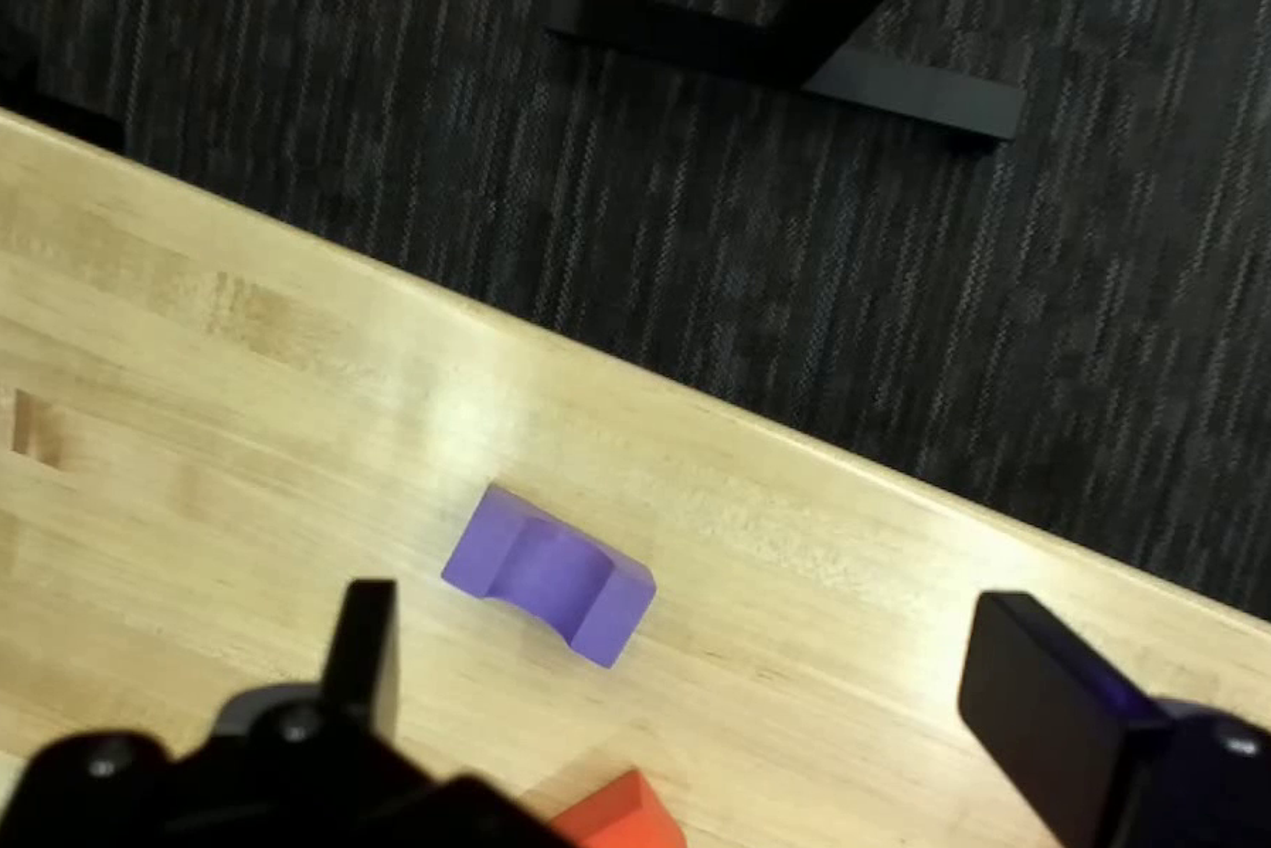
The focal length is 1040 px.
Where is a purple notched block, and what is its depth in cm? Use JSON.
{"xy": [529, 562], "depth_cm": 41.1}
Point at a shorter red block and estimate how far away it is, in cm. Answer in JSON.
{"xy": [617, 824], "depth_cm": 40.9}
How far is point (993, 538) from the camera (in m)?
0.419
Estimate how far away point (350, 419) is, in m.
0.431
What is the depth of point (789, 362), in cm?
134.3
